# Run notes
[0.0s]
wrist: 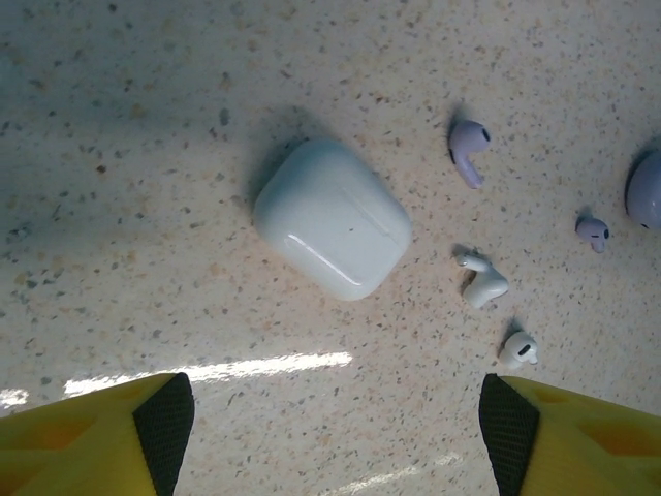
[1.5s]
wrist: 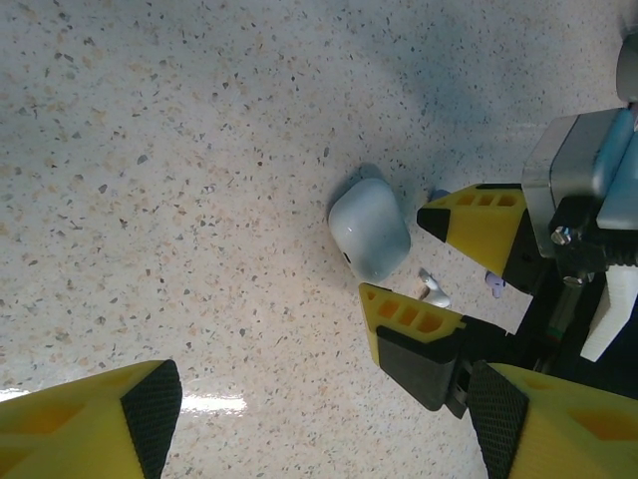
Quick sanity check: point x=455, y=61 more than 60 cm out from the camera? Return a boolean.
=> False
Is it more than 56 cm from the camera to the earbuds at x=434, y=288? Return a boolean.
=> False
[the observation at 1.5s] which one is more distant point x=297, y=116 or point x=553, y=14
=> point x=553, y=14
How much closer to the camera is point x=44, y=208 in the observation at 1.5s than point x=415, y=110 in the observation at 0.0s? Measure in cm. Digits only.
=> 2.8
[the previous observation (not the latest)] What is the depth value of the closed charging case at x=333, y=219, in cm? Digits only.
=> 14.0
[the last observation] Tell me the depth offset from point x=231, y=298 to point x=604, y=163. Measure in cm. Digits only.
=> -7.9
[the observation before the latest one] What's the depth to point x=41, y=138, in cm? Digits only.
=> 11.3
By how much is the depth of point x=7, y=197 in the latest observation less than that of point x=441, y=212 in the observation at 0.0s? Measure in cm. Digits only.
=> 5.4
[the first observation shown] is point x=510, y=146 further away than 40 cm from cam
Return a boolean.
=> False
